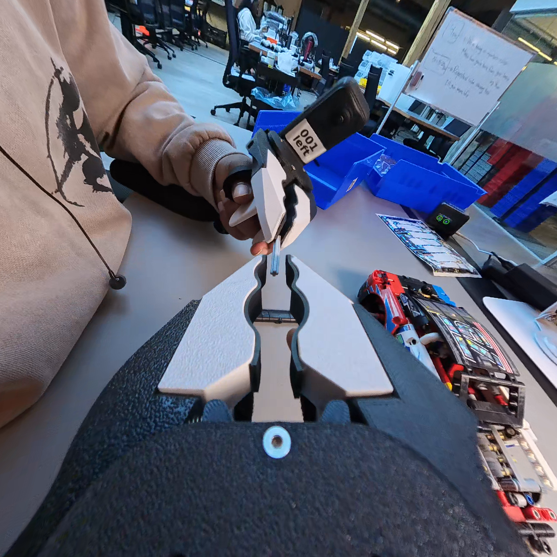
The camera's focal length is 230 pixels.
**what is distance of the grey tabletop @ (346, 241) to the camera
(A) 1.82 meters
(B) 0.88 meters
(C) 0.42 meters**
C

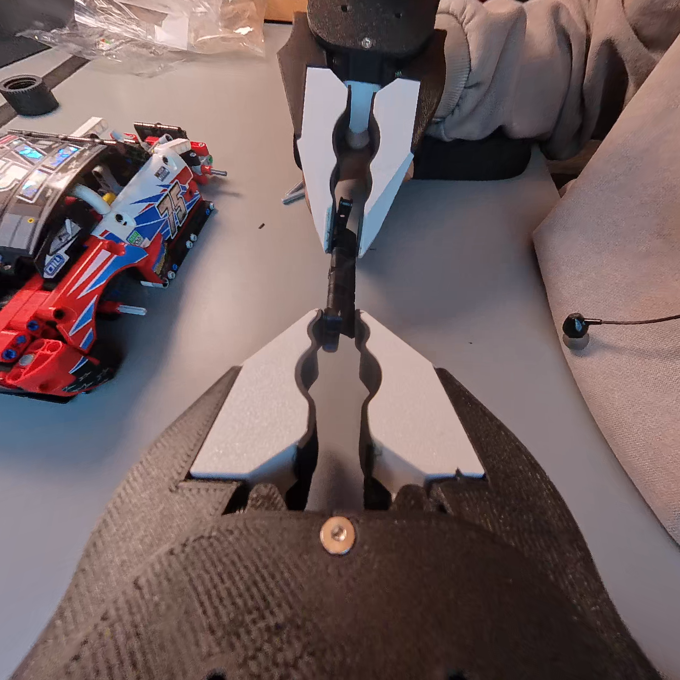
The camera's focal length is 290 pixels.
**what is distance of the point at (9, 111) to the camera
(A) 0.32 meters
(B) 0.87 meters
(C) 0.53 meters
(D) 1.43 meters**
A

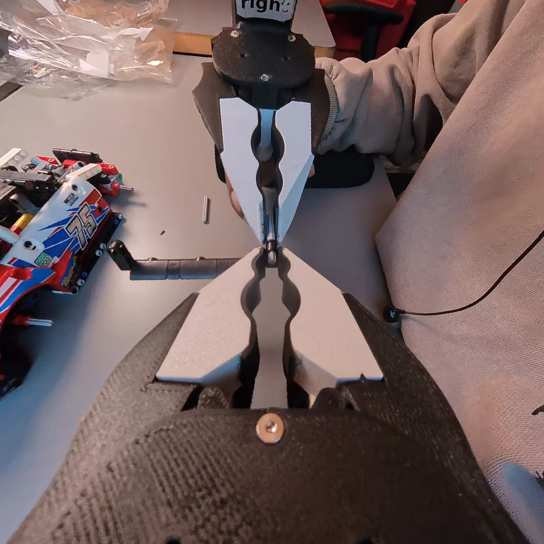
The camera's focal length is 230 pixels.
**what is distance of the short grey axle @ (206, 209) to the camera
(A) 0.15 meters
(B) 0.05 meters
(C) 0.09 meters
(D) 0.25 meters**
D

